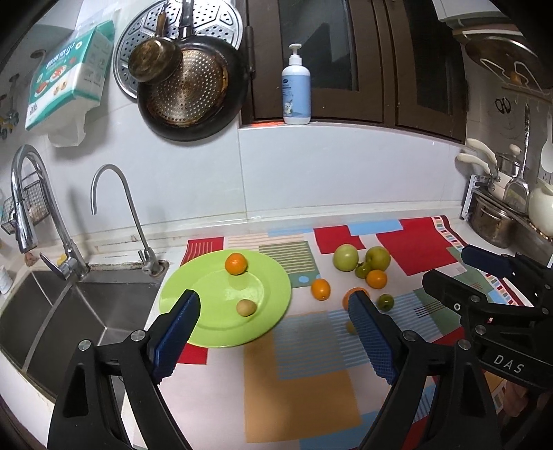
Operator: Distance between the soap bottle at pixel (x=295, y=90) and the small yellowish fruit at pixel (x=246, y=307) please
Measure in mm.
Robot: Around 408 mm
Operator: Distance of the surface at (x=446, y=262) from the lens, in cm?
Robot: Around 36.0 cm
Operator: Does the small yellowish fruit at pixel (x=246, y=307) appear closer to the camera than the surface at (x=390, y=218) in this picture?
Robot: Yes
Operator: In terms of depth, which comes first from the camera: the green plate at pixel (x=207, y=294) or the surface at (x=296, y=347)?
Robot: The surface at (x=296, y=347)
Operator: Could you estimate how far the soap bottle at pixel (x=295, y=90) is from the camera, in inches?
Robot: Around 14.0 in
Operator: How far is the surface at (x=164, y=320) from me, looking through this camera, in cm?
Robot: Around 8.2 cm
